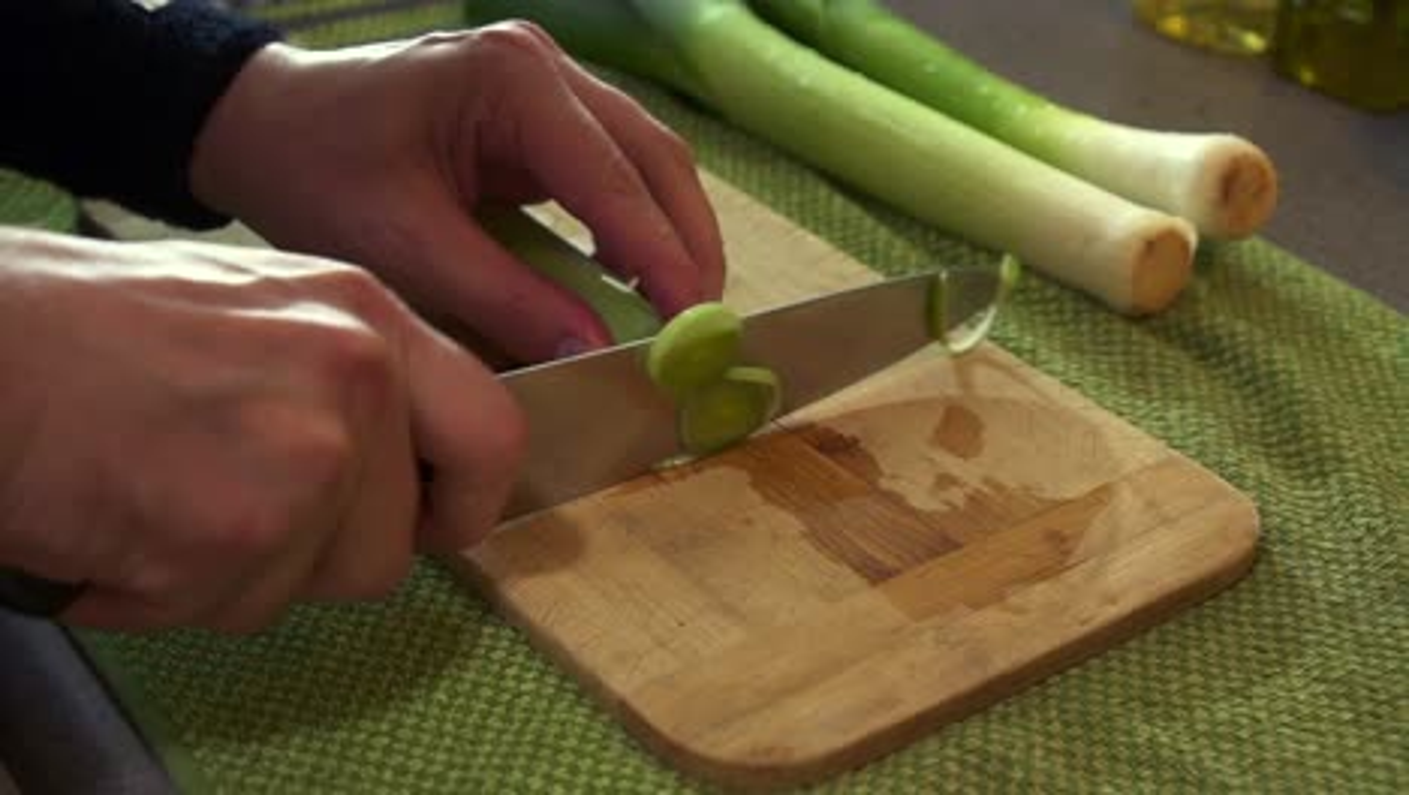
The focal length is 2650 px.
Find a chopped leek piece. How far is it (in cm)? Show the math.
Location: (730, 408)
Edges: (681, 441), (775, 380)
Size in pixels = sqrt((775 - 681)^2 + (441 - 380)^2) = 112 px
Physical size ≈ 3.0 cm
Depth = focal length * physical size / size in pixels = 2650 * 3.0 / 112 = 71.0 cm
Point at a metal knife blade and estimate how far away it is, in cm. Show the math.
Location: (790, 341)
Edges: (525, 462), (995, 281)
Size in pixels = sqrt((995 - 525)^2 + (462 - 281)^2) = 504 px
Physical size ≈ 13.5 cm
Depth = focal length * physical size / size in pixels = 2650 * 13.5 / 504 = 71.0 cm
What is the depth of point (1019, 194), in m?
0.829
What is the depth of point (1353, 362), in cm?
79.3
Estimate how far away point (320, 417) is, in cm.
57.8
